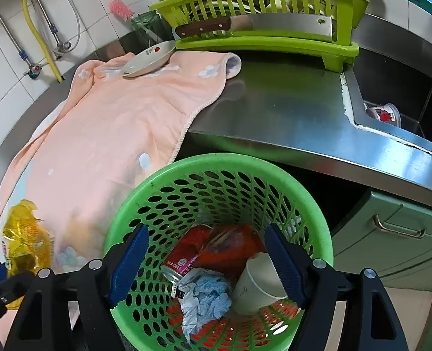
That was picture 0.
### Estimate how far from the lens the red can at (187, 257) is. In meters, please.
0.285

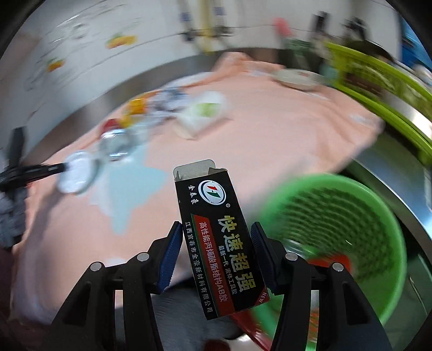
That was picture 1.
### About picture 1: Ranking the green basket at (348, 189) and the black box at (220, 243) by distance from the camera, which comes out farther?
green basket

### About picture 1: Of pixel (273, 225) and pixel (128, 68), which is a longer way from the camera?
pixel (128, 68)

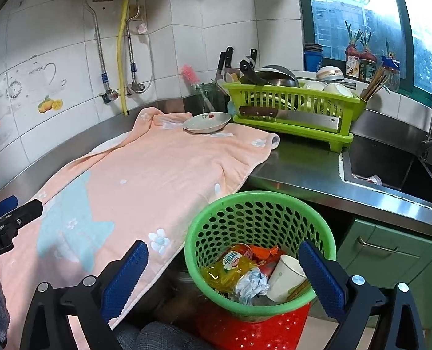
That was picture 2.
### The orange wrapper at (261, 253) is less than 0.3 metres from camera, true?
Nope

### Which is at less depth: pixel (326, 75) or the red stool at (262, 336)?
red stool at (262, 336)

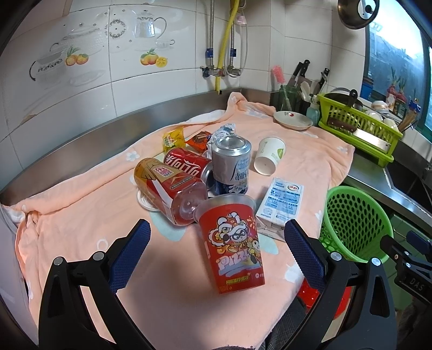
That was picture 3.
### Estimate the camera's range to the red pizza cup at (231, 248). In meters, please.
0.169

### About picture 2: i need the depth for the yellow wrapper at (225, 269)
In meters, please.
0.281

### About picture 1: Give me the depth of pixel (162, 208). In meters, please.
0.198

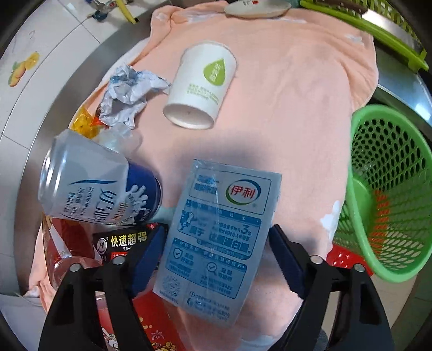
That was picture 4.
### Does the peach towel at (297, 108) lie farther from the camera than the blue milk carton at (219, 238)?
Yep

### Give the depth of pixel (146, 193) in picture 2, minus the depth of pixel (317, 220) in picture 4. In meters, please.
0.271

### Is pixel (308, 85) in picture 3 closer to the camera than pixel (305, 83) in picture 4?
Nope

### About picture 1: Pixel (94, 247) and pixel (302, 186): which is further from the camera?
pixel (302, 186)

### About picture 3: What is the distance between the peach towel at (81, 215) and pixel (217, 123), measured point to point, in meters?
0.545

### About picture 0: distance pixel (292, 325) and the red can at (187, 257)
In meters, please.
0.194

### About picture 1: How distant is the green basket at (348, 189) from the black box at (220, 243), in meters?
0.250

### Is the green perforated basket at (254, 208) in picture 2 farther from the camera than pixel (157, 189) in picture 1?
Yep

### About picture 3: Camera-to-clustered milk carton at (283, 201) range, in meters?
0.255

